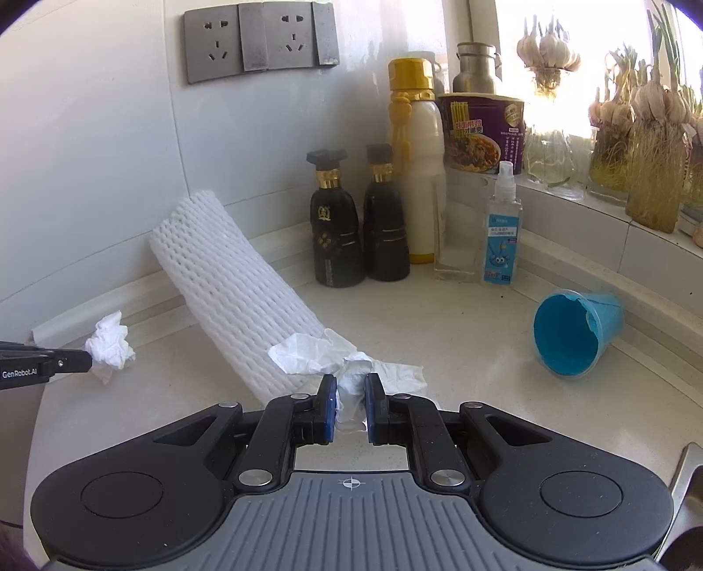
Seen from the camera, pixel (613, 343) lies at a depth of 24.1 centimetres.
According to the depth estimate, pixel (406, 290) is 35.6 centimetres from the camera.
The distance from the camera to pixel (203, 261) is 26.4 centimetres.
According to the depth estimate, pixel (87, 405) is 22.9 centimetres from the camera.
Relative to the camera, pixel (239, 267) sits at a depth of 26.4 centimetres.
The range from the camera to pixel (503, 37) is 30.8 centimetres.
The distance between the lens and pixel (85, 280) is 27.4 centimetres.
